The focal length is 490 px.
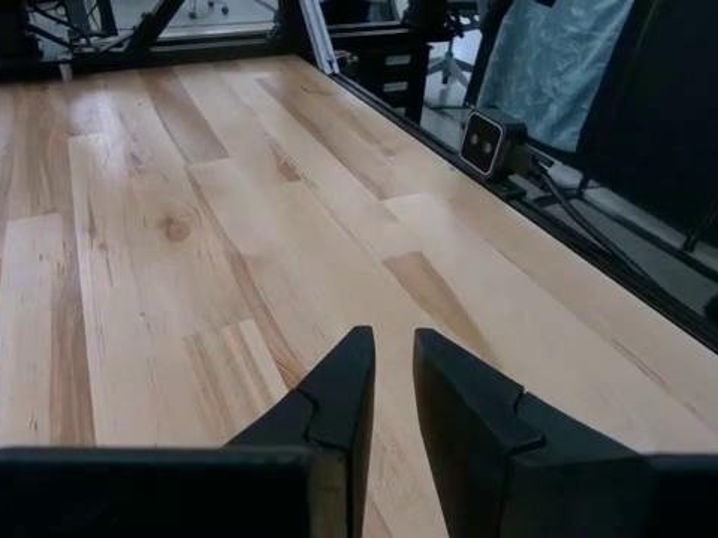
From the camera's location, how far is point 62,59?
604 millimetres

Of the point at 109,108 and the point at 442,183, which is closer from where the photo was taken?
the point at 442,183

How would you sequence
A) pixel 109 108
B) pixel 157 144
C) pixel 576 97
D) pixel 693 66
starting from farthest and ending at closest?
pixel 576 97
pixel 693 66
pixel 109 108
pixel 157 144

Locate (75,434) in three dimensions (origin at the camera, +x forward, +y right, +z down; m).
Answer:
(0.217, -0.130, 0.076)

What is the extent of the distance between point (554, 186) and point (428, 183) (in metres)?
0.10

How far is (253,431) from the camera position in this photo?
0.207 ft

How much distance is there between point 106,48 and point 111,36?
42 millimetres

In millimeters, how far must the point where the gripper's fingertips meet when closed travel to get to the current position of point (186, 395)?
165

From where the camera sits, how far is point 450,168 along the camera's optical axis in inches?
17.64

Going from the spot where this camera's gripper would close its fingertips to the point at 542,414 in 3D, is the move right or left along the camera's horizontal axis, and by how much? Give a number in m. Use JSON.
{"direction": "right", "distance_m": 0.017}

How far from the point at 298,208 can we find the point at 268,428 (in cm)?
32.8

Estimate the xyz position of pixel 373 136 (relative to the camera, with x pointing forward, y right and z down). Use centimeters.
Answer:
(49.9, 1.4, -13.6)

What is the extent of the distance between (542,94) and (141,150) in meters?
2.06

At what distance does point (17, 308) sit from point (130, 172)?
17.6 centimetres

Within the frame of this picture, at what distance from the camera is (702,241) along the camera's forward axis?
1.58 m

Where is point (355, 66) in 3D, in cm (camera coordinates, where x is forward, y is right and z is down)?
(80.8, -0.7, -33.7)

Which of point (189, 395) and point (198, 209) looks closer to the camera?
point (189, 395)

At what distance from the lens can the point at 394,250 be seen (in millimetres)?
343

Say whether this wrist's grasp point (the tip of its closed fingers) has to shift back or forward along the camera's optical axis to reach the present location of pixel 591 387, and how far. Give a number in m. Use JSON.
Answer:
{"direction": "forward", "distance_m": 0.144}

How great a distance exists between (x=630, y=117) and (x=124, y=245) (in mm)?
1858

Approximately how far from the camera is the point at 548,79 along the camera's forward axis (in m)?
2.08

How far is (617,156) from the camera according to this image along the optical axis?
5.876 feet

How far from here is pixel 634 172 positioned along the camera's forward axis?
1742mm

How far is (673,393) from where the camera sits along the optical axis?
0.826 ft

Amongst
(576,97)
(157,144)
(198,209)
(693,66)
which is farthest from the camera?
(576,97)

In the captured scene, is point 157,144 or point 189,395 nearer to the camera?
point 189,395

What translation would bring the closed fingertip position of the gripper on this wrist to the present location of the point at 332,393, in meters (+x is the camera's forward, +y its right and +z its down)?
(-0.037, -0.013, -0.002)
